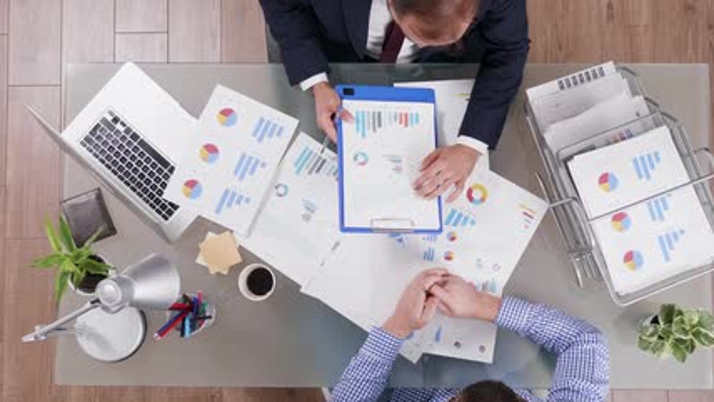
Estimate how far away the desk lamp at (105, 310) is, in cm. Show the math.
Opposite edges: (30, 342), (154, 254)
Physical size ≈ 27.5 cm
Size in the image = √((154 - 30)² + (342 - 254)²) = 152 px
Focal length ≈ 670 px
Distance = focal length × physical size / size in the image = 670 × 27.5 / 152 = 121.2 cm
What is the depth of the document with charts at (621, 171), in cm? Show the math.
Opposite edges: (576, 190), (678, 150)
Physical size ≈ 21.4 cm
Size in the image = √((678 - 576)² + (190 - 150)²) = 110 px
Distance = focal length × physical size / size in the image = 670 × 21.4 / 110 = 130.3 cm
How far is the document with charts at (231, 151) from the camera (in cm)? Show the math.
Opposite edges: (258, 101), (204, 217)
Physical size ≈ 26.2 cm
Size in the image = √((258 - 204)² + (217 - 101)²) = 128 px
Distance = focal length × physical size / size in the image = 670 × 26.2 / 128 = 137.1 cm
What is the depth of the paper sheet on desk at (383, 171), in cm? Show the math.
Opposite edges: (389, 100), (389, 233)
Physical size ≈ 26.1 cm
Size in the image = 233 - 100 = 133 px
Distance = focal length × physical size / size in the image = 670 × 26.1 / 133 = 131.5 cm
